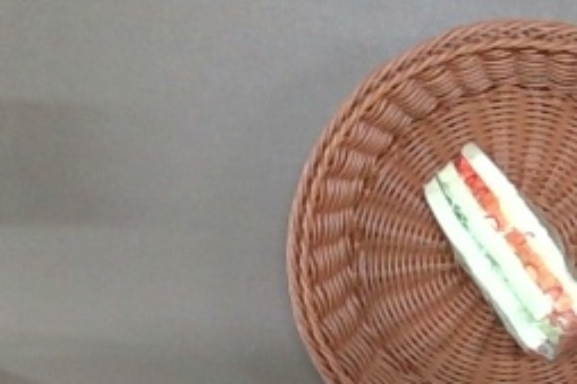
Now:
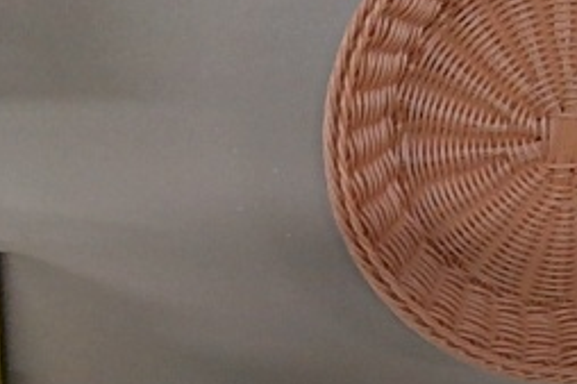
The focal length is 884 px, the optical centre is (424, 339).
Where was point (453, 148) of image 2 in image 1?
[405, 264]
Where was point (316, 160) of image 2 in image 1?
[280, 276]
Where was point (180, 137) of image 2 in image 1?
[152, 257]
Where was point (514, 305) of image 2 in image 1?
out of view
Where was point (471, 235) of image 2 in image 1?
[424, 343]
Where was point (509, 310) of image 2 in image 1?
out of view
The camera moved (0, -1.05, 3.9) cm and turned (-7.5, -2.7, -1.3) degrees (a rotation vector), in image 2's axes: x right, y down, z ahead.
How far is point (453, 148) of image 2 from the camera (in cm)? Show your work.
In image 1: (405, 264)
Lens distortion: small
Corrected for the turn = (405, 264) rotated by (7.5, 2.7, 1.3) degrees = (450, 145)
Parallax in x = 450 - 453 = -3 px, too small to triangulate
Depth ≈ 55.6 cm
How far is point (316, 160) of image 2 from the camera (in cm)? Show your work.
In image 1: (280, 276)
Lens distortion: small
Corrected for the turn = (280, 276) rotated by (7.5, 2.7, 1.3) degrees = (323, 156)
Parallax in x = 323 - 316 = 7 px, too small to triangulate
Depth ≈ 57.8 cm
